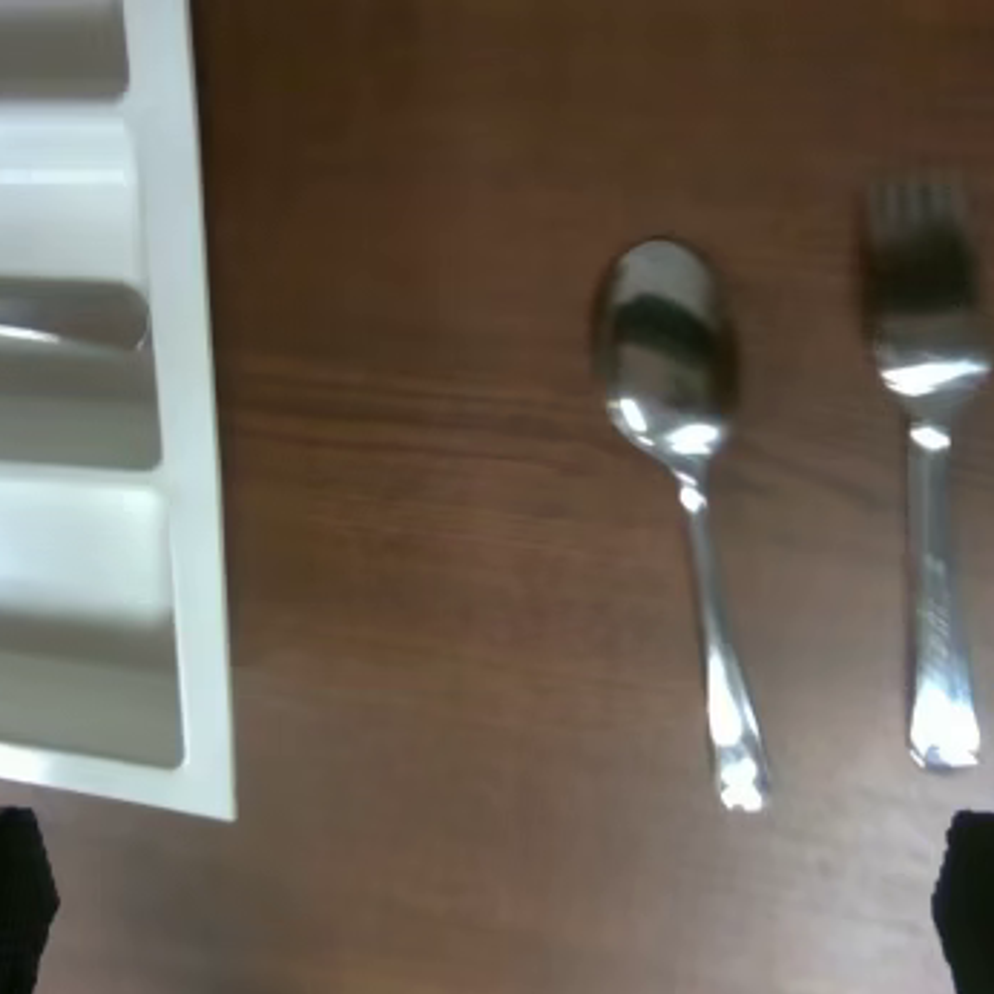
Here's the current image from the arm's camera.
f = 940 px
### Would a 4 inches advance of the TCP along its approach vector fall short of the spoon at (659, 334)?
Yes.

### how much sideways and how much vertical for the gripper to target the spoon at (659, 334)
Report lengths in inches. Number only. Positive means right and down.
[2.1, -0.1]

